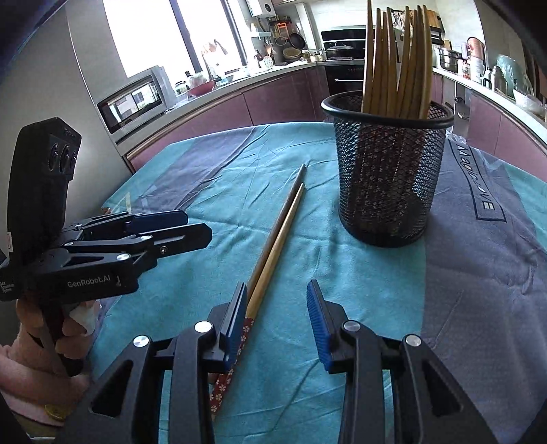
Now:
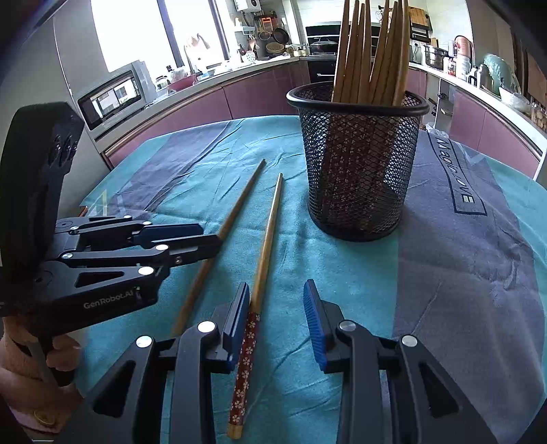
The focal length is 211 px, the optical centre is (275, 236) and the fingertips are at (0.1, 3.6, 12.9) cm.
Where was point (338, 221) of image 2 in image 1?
[370, 228]
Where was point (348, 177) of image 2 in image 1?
[380, 185]
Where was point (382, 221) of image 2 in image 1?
[410, 228]
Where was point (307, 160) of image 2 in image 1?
[340, 167]
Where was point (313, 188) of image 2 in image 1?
[345, 195]
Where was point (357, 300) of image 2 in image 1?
[387, 304]
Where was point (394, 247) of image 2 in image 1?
[421, 253]
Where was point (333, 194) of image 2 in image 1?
[365, 201]
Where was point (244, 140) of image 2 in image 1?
[270, 146]
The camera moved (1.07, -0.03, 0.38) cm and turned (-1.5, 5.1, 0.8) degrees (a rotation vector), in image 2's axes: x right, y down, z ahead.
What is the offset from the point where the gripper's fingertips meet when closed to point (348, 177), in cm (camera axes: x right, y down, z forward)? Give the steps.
Match in image 1: (380, 185)
Lens distortion: too large to triangulate
Depth by eye ≈ 11.3 cm
Right of the camera ≈ 4.3 cm
Down from the camera ≈ -3.4 cm
From the fingertips = (right, down, depth) - fingertips = (4.3, -3.4, 11.3) - (0.1, 3.6, 12.9) = (4.2, -7.0, -1.6) cm
Would the fingertips close on that exact spot? no
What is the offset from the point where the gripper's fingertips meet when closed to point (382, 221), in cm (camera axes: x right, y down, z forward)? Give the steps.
Match in image 1: (410, 228)
Lens distortion: too large to triangulate
Depth by eye ≈ 13.3 cm
Right of the camera ≈ 7.5 cm
Down from the camera ≈ -1.0 cm
From the fingertips = (right, down, depth) - fingertips = (7.5, -1.0, 13.3) - (0.1, 3.6, 12.9) = (7.4, -4.6, 0.4) cm
Would the fingertips close on that exact spot? no
